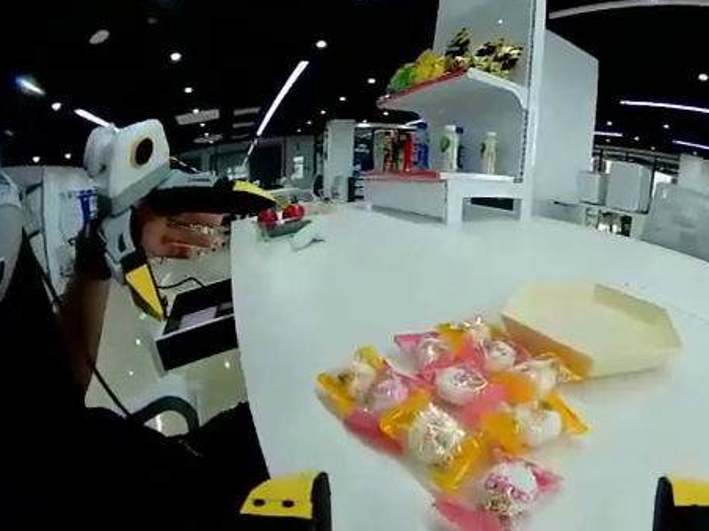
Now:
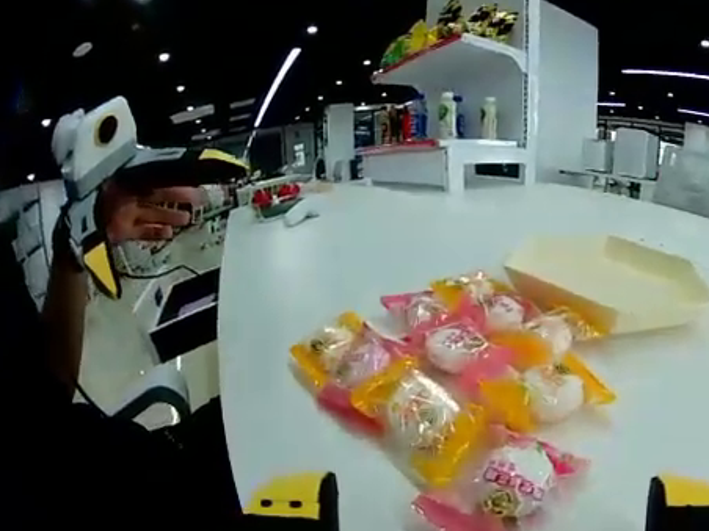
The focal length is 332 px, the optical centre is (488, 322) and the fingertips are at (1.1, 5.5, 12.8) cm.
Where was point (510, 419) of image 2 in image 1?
[503, 443]
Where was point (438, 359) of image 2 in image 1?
[447, 395]
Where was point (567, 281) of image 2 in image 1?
[552, 331]
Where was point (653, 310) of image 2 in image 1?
[623, 358]
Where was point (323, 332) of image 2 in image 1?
[349, 366]
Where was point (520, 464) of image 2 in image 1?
[511, 477]
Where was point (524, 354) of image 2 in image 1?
[515, 392]
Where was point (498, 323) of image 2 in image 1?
[494, 365]
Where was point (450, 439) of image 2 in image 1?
[458, 458]
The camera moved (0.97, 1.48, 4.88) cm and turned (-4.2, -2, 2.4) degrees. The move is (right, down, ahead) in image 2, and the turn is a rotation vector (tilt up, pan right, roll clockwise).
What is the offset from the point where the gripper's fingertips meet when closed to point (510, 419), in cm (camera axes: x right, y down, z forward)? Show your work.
In image 1: (503, 443)
Lens distortion: small
Corrected for the turn = (503, 443) rotated by (4.2, 2, -2.4) degrees = (519, 415)
Parallax in x = 519 − 510 = 9 px, too small to triangulate
Estimated depth ≈ 15.6 cm
Right of the camera ≈ 1.1 cm
Down from the camera ≈ 4.7 cm
Offset = (right, down, depth) − fingertips = (1.1, 4.7, 15.6) − (1.1, 5.5, 12.8) = (0.0, -0.8, 2.8) cm
Would closing now pinch that exact spot? no
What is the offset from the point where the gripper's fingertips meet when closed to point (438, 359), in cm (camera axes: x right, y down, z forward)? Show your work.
In image 1: (447, 395)
Lens distortion: small
Corrected for the turn = (447, 395) rotated by (4.2, 2, -2.4) degrees = (462, 371)
Parallax in x = 462 − 438 = 24 px
Pixels from centre = 462 − 488 = -26 px
Depth = (focal length × move right − pixels from centre × move ahead) ÷ parallax = (332 × 0.97 − (-26) × 4.88) ÷ 24 = (322.04 − (-126.88)) ÷ 24 = 448.92 ÷ 24 = 18.7 cm
Right of the camera = (x − centre x) × depth ÷ focal length = (438 − 488) × 18.7 ÷ 332 = -2.8 cm
Down from the camera = (y − centre y) × depth ÷ focal length = (359 − 322) × 18.7 ÷ 332 = 2.1 cm
Offset = (right, down, depth) − fingertips = (-2.8, 2.1, 18.7) − (1.1, 5.5, 12.8) = (-3.9, -3.4, 5.9) cm
Would closing now pinch that exact spot? no
